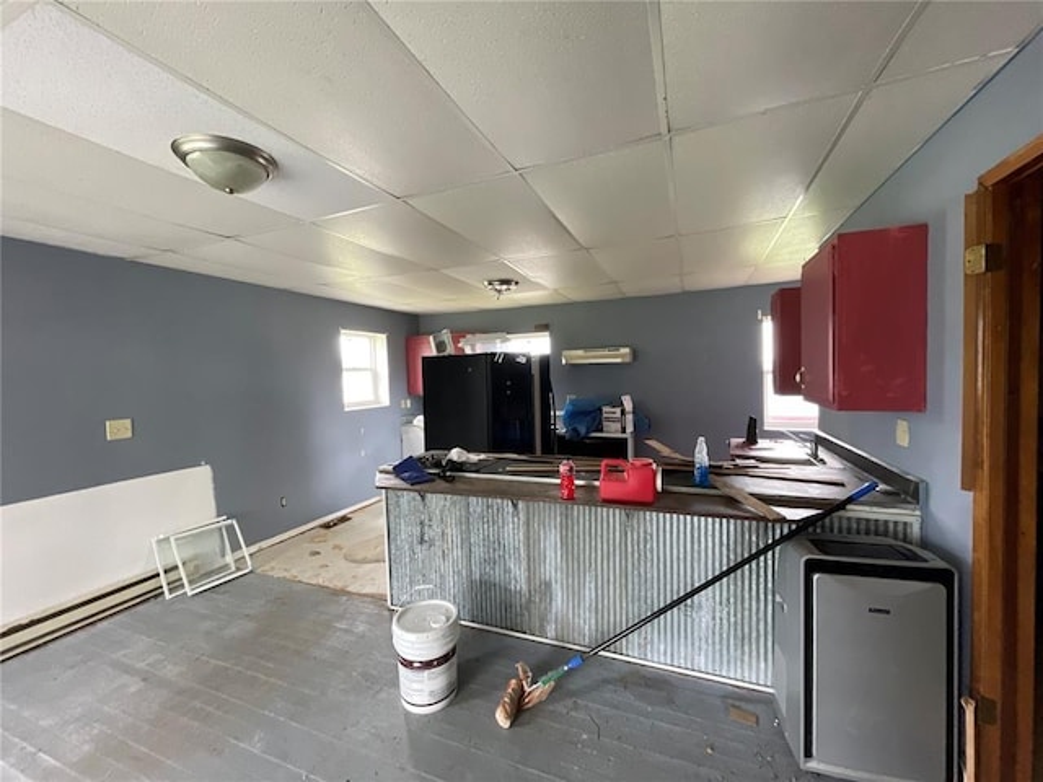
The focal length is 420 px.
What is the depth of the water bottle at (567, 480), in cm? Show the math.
Opposite edges: (566, 459), (567, 500)
True size ≈ 20.3 cm
Size in pixels = √((567 − 566)² + (500 − 459)²) = 41 px
Distance from the camera = focal length × true size ÷ size in pixels = 420 × 20.3 ÷ 41 = 208.0 cm
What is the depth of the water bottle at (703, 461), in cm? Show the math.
Opposite edges: (702, 435), (701, 487)
True size ≈ 26.6 cm
Size in pixels = √((702 − 701)² + (487 − 435)²) = 52 px
Distance from the camera = focal length × true size ÷ size in pixels = 420 × 26.6 ÷ 52 = 214.8 cm
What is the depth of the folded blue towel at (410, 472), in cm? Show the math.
Opposite edges: (393, 474), (433, 474)
True size ≈ 23.7 cm
Size in pixels = 433 − 393 = 40 px
Distance from the camera = focal length × true size ÷ size in pixels = 420 × 23.7 ÷ 40 = 248.8 cm
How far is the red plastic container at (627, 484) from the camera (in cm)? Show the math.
Opposite edges: (598, 483), (657, 483)
True size ≈ 27.2 cm
Size in pixels = 657 − 598 = 59 px
Distance from the camera = focal length × true size ÷ size in pixels = 420 × 27.2 ÷ 59 = 193.6 cm
